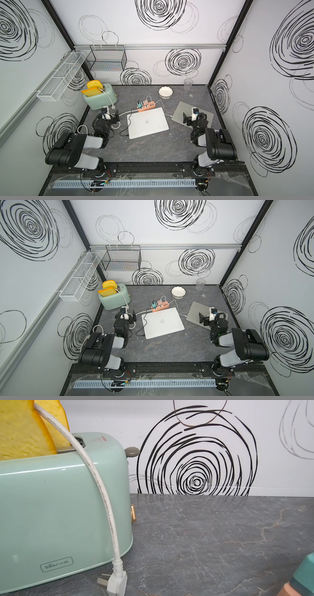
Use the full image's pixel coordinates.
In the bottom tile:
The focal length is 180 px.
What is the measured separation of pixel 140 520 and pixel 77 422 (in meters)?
0.28

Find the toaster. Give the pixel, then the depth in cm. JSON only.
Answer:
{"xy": [22, 509], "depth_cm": 17.3}

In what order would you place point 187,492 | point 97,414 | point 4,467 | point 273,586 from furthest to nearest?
1. point 187,492
2. point 97,414
3. point 273,586
4. point 4,467

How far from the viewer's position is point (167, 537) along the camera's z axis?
1.103 ft

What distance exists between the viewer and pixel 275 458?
50.4 cm

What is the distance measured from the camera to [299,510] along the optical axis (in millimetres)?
440

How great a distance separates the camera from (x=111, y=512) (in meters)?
0.20

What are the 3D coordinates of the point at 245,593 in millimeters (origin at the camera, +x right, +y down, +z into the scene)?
(119, 123, 248)

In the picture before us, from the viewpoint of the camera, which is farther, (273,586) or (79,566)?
(273,586)

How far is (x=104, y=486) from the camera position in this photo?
19.3 centimetres

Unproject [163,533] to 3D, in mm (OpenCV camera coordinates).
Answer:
(10, 66, 344)

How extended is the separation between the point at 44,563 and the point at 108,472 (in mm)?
135

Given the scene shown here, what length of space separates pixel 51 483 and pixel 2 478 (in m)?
0.04

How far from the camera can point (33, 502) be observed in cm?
17.5

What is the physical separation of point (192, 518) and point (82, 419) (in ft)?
1.13

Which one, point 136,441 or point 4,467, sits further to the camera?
point 136,441

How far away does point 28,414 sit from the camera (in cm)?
16.3

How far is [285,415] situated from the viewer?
46.6 centimetres
